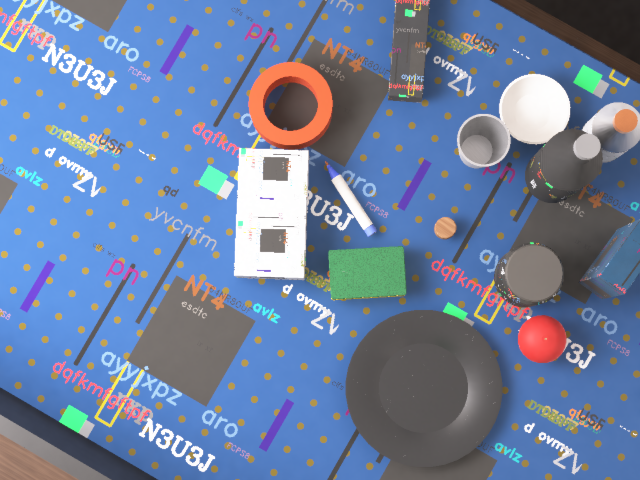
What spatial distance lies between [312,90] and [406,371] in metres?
0.411

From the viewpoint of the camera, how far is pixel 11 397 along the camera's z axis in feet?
6.788

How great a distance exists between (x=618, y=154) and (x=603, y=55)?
90.5cm

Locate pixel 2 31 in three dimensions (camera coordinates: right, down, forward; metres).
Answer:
(-0.448, -0.294, 2.143)

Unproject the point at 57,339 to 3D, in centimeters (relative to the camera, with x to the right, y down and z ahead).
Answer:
(-36.4, 13.8, 210.9)

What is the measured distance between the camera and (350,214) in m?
2.118

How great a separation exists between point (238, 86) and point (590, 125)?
1.610 ft

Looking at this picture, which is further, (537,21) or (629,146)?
(537,21)

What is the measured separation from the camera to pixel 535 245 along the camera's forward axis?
6.533 feet

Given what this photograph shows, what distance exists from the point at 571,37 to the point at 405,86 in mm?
906

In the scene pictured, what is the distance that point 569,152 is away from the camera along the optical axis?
186.5 cm

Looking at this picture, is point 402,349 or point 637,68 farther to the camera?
point 637,68

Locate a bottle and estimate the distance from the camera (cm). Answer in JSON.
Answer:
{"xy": [564, 165], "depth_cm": 189.6}

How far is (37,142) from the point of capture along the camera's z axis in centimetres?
213.0

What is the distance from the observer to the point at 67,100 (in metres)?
2.135

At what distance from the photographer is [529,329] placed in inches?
80.77

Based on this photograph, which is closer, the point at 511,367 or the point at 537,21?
the point at 511,367

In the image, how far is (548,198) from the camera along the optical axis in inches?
81.59
